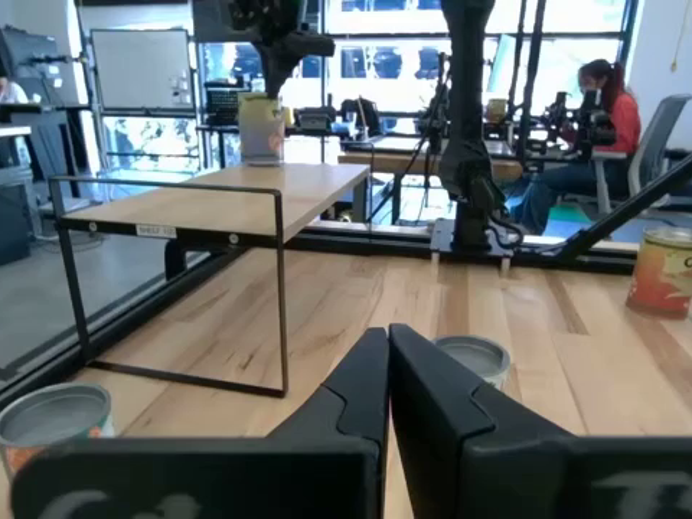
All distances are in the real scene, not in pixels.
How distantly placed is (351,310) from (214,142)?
3664 mm

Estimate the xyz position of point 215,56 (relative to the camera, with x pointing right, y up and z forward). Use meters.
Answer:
(-1.077, 1.666, 3.838)

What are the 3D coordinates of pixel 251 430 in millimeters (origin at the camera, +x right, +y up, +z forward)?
(-76, -137, 370)

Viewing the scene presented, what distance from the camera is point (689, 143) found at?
353.2cm

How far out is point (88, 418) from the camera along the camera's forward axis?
12.01 inches

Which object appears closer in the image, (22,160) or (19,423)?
(19,423)

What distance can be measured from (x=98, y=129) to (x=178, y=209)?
424.7 cm

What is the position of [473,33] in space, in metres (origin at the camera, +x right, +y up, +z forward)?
(0.172, 0.305, 0.633)

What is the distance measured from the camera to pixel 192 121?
3.93m

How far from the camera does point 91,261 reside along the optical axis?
3.06 metres

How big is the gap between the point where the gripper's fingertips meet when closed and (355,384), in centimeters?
3.6

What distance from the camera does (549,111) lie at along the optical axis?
95.79 inches

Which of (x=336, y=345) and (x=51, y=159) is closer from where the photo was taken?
(x=336, y=345)

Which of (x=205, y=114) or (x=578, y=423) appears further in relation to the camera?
(x=205, y=114)

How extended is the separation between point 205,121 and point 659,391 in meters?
3.81

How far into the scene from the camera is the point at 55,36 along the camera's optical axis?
4.00 m

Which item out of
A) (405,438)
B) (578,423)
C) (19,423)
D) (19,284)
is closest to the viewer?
(405,438)

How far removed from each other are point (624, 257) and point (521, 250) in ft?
0.52

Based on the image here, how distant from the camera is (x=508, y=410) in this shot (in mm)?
66

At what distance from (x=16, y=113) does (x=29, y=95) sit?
37.4 cm

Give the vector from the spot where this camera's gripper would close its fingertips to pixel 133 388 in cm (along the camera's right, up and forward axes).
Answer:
(-20.1, -9.6, 30.7)

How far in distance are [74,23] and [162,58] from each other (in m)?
0.98

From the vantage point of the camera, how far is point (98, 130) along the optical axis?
4.02m

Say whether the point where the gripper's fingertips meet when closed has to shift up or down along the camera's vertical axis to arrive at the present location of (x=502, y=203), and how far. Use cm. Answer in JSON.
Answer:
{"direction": "up", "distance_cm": 10.5}

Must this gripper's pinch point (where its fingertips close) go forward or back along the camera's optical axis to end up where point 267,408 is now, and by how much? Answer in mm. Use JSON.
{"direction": "forward", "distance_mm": 288}

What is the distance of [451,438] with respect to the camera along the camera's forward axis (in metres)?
0.06

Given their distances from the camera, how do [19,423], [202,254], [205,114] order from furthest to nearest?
1. [205,114]
2. [202,254]
3. [19,423]
